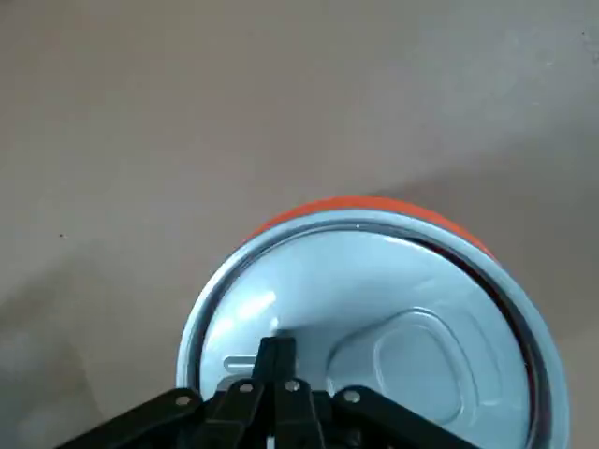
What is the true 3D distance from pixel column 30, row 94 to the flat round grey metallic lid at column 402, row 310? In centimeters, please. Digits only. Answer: 49.0
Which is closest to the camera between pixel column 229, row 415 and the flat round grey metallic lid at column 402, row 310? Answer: pixel column 229, row 415
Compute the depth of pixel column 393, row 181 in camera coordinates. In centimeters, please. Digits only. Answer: 35.0
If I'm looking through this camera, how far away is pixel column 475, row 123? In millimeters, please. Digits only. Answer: 334
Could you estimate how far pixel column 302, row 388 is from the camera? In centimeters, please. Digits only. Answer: 10.6
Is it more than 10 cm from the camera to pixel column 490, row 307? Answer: Yes
